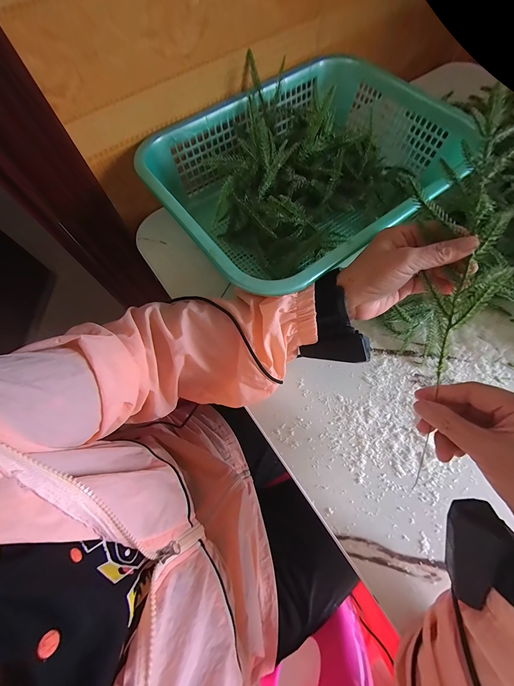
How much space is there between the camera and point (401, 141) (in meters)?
0.410

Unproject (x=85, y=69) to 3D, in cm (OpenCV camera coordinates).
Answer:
(-17.5, -28.0, 27.3)

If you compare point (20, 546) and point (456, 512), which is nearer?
point (20, 546)

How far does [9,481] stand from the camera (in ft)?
0.517

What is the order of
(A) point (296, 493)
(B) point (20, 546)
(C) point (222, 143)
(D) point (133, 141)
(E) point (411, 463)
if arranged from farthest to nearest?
(A) point (296, 493) → (C) point (222, 143) → (D) point (133, 141) → (E) point (411, 463) → (B) point (20, 546)

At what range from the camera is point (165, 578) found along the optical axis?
216 millimetres

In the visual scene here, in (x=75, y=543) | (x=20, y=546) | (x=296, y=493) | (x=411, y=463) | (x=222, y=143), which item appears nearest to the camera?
(x=20, y=546)

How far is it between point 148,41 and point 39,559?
0.549 metres

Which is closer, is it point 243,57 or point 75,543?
point 75,543

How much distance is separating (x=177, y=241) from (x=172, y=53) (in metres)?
0.209

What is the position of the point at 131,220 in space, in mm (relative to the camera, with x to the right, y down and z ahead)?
(-199, -194, 425)

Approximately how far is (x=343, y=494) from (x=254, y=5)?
1.905 ft

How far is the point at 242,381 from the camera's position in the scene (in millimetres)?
277

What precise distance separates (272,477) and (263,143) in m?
0.553

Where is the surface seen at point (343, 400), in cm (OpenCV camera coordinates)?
(10.3, 6.8, 31.6)

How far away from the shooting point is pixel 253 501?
455 millimetres

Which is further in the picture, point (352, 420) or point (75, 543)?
point (352, 420)

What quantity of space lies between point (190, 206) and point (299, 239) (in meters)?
0.205

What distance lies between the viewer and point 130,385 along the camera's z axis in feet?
0.818

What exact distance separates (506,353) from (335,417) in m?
0.230

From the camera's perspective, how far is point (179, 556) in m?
0.241

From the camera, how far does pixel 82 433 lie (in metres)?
0.232

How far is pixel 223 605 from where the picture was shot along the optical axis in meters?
0.237
